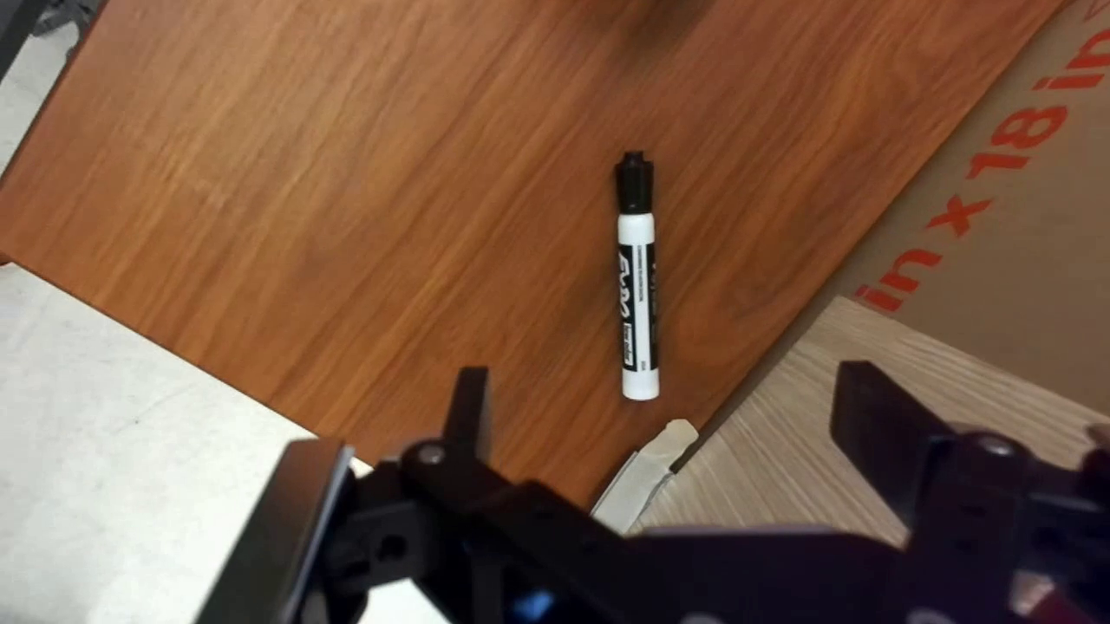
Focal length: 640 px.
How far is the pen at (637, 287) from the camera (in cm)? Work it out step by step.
True size ≈ 11.9 cm
Opposite edges: (634, 151), (640, 401)
Apparent size = √((640 − 634)² + (401 − 151)²) = 250 px
Depth = focal length × true size ÷ apparent size = 640 × 11.9 ÷ 250 = 30.5 cm
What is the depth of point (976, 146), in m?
0.292
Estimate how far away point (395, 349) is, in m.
0.308
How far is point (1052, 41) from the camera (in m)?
0.287
